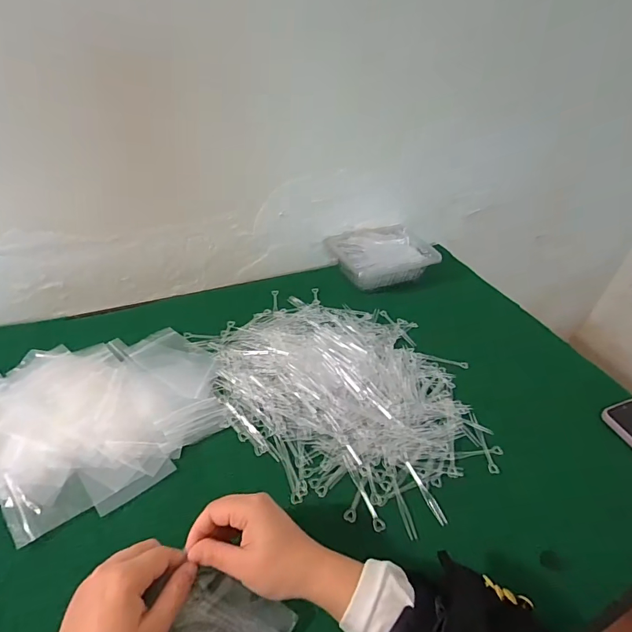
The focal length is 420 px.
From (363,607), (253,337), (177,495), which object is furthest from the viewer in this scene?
(253,337)

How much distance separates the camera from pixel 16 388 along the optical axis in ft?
1.597

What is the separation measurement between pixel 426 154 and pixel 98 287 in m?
0.621

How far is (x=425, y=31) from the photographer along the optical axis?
2.331 ft

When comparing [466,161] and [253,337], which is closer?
[253,337]

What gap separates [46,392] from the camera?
490mm

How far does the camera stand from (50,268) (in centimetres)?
59.1

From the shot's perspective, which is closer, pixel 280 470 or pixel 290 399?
pixel 280 470

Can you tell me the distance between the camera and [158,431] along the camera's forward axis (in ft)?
1.589

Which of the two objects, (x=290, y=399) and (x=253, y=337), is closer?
(x=290, y=399)

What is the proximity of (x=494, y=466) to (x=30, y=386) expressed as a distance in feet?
1.801

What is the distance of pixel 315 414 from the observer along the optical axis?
1.693 ft

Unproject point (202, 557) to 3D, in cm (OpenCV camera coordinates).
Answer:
(-9.3, 19.8, 34.6)

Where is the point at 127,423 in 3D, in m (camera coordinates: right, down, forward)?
(-0.217, 0.124, 0.485)

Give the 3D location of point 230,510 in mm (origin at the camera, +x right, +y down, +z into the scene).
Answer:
(-73, 165, 358)

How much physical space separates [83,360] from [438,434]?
0.455m

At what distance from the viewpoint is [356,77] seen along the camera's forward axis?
79.7cm

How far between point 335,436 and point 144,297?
380 mm

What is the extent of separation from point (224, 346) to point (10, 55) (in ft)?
2.102

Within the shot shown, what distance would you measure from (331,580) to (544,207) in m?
0.977

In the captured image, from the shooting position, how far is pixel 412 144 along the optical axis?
0.802m

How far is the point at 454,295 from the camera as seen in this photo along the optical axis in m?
0.726

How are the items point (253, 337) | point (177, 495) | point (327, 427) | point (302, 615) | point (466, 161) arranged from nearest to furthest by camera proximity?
point (302, 615) → point (177, 495) → point (327, 427) → point (253, 337) → point (466, 161)
